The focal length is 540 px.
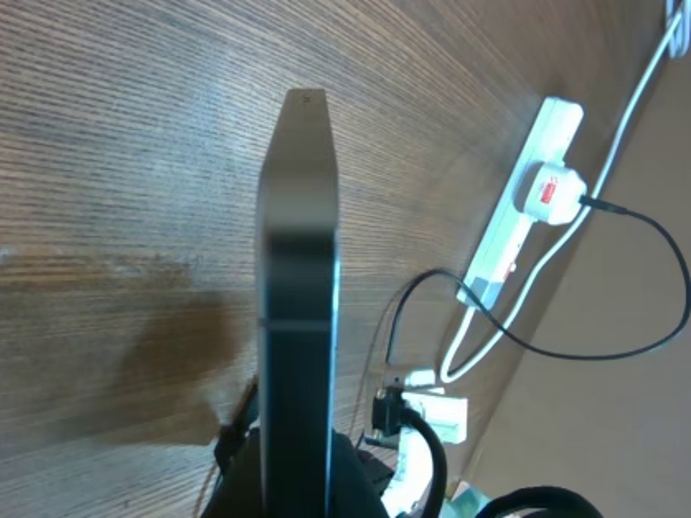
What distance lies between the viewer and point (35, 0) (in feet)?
0.497

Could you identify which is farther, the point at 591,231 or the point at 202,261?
the point at 591,231

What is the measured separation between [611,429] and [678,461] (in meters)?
0.090

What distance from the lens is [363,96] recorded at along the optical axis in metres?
0.292

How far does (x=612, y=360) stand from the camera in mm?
833

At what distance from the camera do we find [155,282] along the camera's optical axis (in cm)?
22.9

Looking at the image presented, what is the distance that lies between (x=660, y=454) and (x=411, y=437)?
709 millimetres

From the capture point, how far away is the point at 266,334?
60 millimetres

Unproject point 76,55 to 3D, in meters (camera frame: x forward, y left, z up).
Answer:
(0.166, 0.087, 0.066)

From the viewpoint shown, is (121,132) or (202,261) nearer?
(121,132)

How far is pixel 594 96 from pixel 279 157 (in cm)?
64.3

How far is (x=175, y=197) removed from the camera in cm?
22.0

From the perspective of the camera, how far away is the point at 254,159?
0.247 meters

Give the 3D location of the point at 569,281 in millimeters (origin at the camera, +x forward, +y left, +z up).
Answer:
(869, -349, -35)

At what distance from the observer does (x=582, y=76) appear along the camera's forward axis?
558 mm

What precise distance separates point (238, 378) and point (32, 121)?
0.611 ft

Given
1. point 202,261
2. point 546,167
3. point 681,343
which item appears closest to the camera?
point 202,261

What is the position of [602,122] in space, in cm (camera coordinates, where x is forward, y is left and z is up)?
(68.6, -31.4, 16.7)

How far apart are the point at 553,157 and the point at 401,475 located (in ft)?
1.125

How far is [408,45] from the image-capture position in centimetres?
30.6

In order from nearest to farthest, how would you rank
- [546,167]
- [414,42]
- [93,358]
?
1. [93,358]
2. [414,42]
3. [546,167]

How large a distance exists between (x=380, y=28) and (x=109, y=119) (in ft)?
0.512
